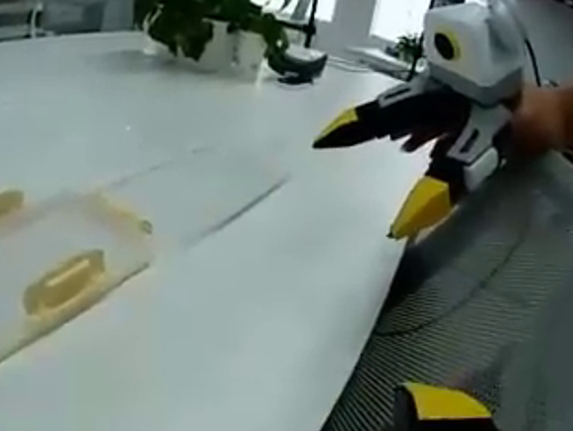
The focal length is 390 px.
Q: How far is the surface at (x=413, y=418) from me, looking through this camera? (in cm)
A: Looks like 9.3 cm.
Q: How far is the surface at (x=161, y=113) from me, looking through this camera? (in cm)
A: Looks like 54.3 cm.
Q: How far is the surface at (x=294, y=376) from me, looking through this camera? (in cm)
A: Looks like 21.9 cm.
